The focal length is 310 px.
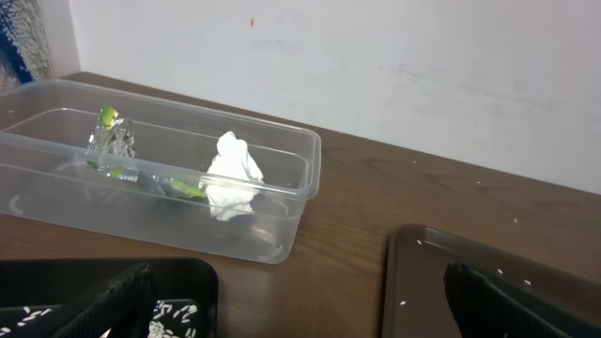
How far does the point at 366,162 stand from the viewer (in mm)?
532

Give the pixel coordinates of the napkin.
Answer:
[231,173]

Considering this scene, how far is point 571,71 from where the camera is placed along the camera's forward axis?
1.665ft

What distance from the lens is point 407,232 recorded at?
384mm

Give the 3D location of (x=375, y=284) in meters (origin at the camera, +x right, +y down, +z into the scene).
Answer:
(0.073, 0.117, 0.309)

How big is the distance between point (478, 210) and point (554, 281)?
13.3cm

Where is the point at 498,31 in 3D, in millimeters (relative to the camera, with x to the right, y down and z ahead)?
(320, -227, 495)

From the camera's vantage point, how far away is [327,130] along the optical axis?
0.62 m

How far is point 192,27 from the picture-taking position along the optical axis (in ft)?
1.85

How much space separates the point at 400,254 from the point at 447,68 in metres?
0.36

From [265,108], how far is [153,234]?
382 millimetres

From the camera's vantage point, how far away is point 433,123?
58.4 centimetres

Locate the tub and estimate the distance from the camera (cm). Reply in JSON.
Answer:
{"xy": [281, 221], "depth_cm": 26.8}

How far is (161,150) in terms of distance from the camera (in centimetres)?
38.0

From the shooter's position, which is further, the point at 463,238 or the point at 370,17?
the point at 370,17

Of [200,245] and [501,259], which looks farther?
[501,259]

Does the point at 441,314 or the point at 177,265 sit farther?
the point at 441,314

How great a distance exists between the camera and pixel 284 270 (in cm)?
30.4

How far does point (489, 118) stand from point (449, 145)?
0.08 metres
